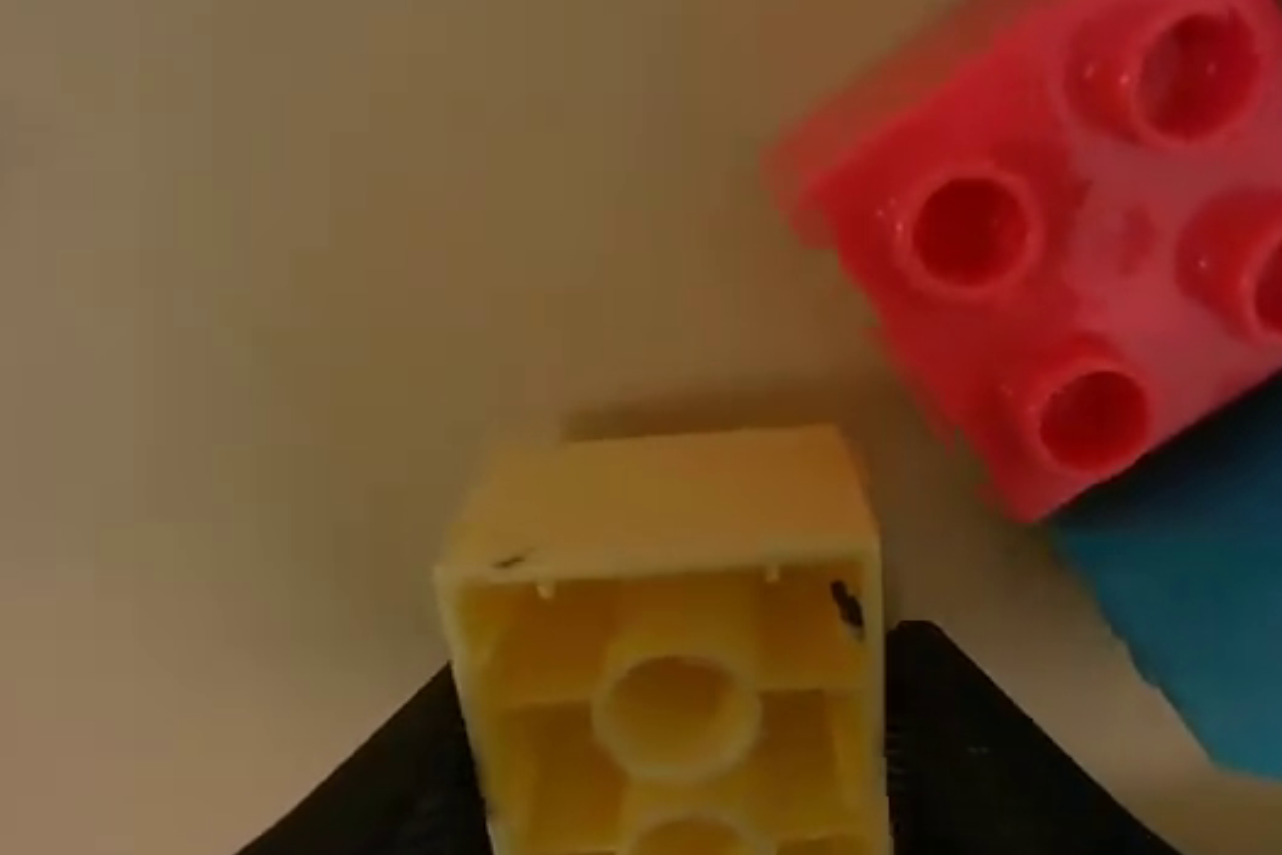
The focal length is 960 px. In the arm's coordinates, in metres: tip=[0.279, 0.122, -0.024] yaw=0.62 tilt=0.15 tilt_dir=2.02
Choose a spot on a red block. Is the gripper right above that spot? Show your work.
Red block: pixel (1119, 194)
Spot straight below the gripper: (707, 682)
Error right in the picture ≈ 0.027 m
Error up in the picture ≈ 0.052 m
Picture right, in the arm's axes = (cos(yaw), sin(yaw)) = (cos(0.62), sin(0.62)) = (0.814, 0.581)
Picture up, in the arm's axes = (-sin(yaw), cos(yaw)) = (-0.581, 0.814)
Move = error right × picture right + error up × picture up = 0.027 × (0.814, 0.581) + 0.052 × (-0.581, 0.814) = (-0.008, 0.058) m
Target = tip + move = (0.279, 0.122) + (-0.008, 0.058) = (0.271, 0.180) m
Distance to move = √((-0.008)² + 0.058²) = 0.059 m
Lined up (within 0.02 m)? 0.059 ≥ 0.02, so no
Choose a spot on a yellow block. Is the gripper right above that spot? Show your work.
Yellow block: pixel (684, 682)
Spot straight below the gripper: (707, 682)
Error right in the picture ≈ -0.002 m
Error up in the picture ≈ 0.013 m
Picture right, in the arm's axes = (cos(yaw), sin(yaw)) = (cos(0.62), sin(0.62)) = (0.814, 0.581)
Picture up, in the arm's axes = (-sin(yaw), cos(yaw)) = (-0.581, 0.814)
Move = error right × picture right + error up × picture up = -0.002 × (0.814, 0.581) + 0.013 × (-0.581, 0.814) = (-0.009, 0.009) m
Target = tip + move = (0.279, 0.122) + (-0.009, 0.009) = (0.270, 0.131) m
Distance to move = √((-0.009)² + 0.009²) = 0.013 m
Lined up (within 0.02 m)? 0.013 < 0.02, so yes
